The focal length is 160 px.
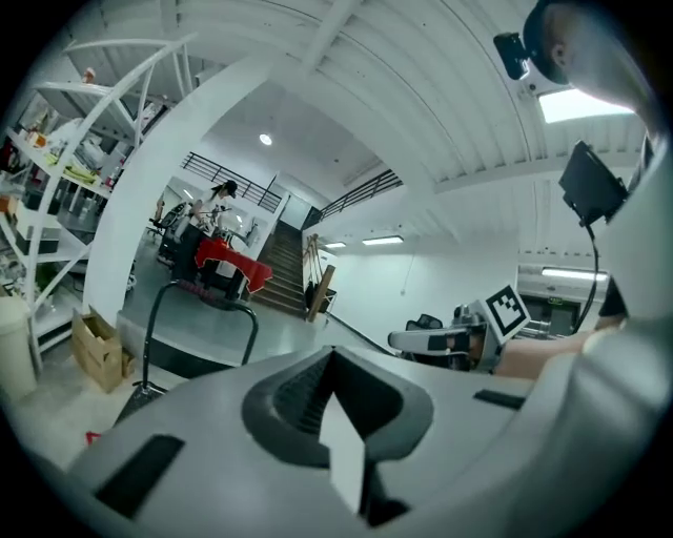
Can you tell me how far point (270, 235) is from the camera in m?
2.79

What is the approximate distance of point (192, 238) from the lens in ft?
5.58

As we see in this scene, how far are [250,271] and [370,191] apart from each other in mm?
3277

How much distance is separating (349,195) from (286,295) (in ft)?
11.30

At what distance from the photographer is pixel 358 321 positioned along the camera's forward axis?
12.856ft

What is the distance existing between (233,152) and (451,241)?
8.69m

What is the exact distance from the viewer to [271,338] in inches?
67.31

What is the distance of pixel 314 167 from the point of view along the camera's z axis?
609.5cm

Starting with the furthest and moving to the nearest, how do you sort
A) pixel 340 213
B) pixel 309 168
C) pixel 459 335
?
pixel 309 168
pixel 340 213
pixel 459 335

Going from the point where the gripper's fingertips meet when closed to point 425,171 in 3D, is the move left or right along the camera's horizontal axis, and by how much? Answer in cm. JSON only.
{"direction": "right", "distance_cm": 114.4}

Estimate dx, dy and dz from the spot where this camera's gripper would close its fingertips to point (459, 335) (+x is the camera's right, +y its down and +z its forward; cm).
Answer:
(15.4, 3.2, 5.8)

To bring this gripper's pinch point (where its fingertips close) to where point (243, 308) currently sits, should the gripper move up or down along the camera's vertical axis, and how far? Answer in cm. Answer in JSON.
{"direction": "down", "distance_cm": 13.3}

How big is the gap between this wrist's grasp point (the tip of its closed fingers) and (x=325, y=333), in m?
2.98

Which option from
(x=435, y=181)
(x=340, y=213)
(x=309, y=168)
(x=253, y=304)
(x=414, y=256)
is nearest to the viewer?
(x=435, y=181)

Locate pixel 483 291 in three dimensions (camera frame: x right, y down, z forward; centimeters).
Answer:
(222.8, 32.3, 187.4)

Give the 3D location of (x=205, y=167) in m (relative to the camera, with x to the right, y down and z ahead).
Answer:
(-5.462, -4.355, 4.945)

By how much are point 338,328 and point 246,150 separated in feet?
27.12

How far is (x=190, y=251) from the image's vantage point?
1716 mm

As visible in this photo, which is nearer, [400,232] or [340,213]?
[400,232]

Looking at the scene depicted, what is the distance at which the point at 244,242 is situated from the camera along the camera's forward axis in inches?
113.50

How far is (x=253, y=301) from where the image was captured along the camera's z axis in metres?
2.82

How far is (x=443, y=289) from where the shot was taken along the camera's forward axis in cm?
245.3

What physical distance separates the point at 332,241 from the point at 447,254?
3.91 meters

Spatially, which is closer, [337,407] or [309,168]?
[337,407]

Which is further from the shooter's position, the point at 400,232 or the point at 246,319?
the point at 400,232

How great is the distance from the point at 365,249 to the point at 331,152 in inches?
153.26

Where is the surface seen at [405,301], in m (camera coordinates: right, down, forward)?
(1.422, 0.625, 3.026)
